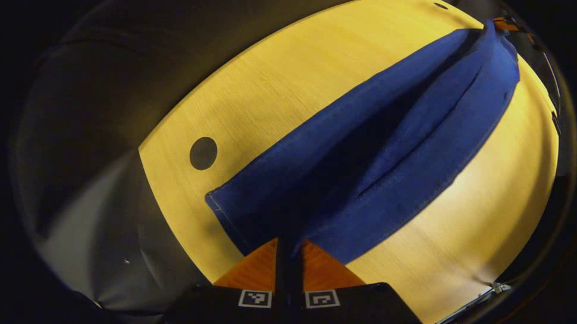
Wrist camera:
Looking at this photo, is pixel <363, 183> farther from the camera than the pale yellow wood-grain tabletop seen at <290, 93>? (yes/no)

no

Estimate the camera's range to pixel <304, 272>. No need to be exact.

Looks like 10 centimetres.

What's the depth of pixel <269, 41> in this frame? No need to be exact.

Somewhere near 31 centimetres.

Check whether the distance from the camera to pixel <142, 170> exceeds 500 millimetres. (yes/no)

no

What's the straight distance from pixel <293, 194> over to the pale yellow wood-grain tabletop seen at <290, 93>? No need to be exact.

roughly 17 centimetres

